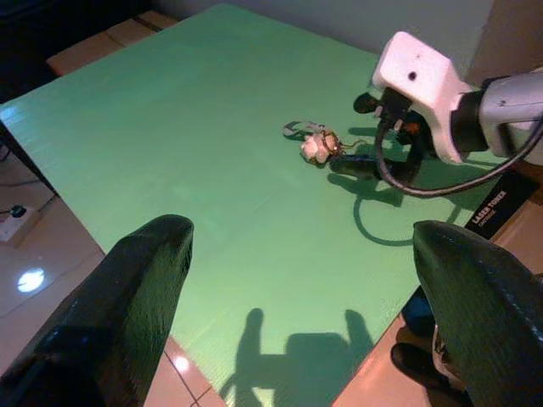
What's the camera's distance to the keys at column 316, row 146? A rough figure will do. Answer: approximately 0.38 meters
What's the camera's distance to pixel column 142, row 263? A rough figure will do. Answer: approximately 0.07 meters
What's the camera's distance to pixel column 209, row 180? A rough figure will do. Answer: approximately 0.39 meters
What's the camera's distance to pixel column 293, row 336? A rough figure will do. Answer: approximately 0.28 meters
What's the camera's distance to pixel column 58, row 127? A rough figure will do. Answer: approximately 0.47 meters
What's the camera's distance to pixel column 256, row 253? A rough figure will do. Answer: approximately 0.32 meters
